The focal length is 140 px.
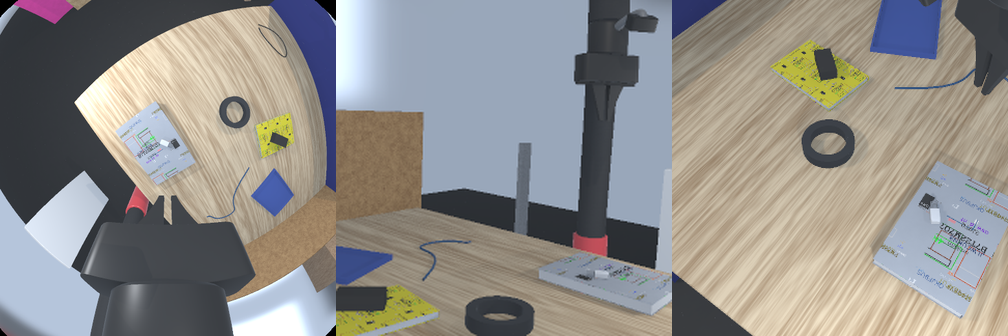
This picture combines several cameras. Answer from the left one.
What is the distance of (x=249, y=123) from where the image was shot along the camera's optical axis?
0.441m

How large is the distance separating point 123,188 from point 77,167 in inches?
25.24

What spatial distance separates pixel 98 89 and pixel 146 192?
0.430 m

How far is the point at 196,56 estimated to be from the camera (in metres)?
0.361

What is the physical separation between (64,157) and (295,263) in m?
2.313

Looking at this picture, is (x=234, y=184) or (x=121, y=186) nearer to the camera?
(x=234, y=184)

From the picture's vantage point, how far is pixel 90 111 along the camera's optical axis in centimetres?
43.3

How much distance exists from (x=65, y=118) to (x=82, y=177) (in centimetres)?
73.8

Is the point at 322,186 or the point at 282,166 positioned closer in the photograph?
the point at 282,166

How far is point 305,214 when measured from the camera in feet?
1.779

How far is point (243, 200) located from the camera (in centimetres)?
56.7

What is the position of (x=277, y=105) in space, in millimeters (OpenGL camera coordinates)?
(434, 250, -404)

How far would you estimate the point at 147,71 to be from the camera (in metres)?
0.386

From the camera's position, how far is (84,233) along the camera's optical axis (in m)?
1.063

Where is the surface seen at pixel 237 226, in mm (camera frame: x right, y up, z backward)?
(365, -303, -630)

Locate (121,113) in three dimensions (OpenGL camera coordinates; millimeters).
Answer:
(-157, 186, -440)

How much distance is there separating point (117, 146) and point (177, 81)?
11.85 inches

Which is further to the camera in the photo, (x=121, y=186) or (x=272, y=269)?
(x=121, y=186)

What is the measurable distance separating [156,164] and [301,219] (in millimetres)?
906

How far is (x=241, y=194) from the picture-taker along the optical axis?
21.80 inches

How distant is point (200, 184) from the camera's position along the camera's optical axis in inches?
21.10

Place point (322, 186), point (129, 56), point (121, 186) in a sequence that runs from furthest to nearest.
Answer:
point (121, 186) → point (322, 186) → point (129, 56)

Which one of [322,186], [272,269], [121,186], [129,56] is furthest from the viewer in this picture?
[121,186]
